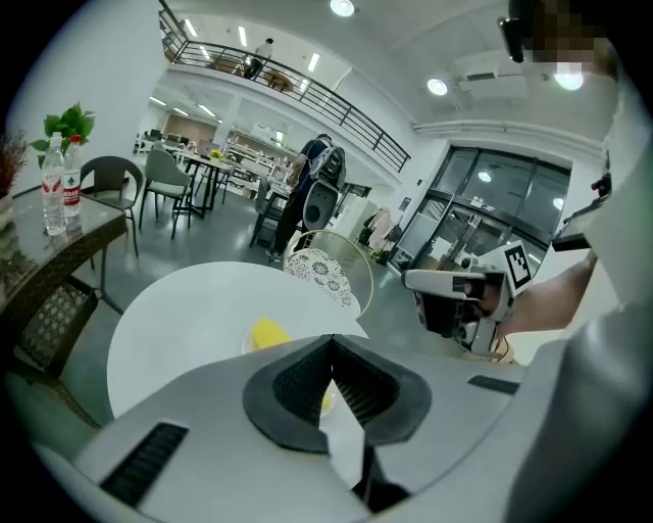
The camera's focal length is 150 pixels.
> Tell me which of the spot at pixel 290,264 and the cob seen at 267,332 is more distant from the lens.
The spot at pixel 290,264 is further.
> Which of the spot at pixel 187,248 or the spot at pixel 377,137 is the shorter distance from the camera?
Looks like the spot at pixel 187,248.
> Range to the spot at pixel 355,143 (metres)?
3.76m or so.
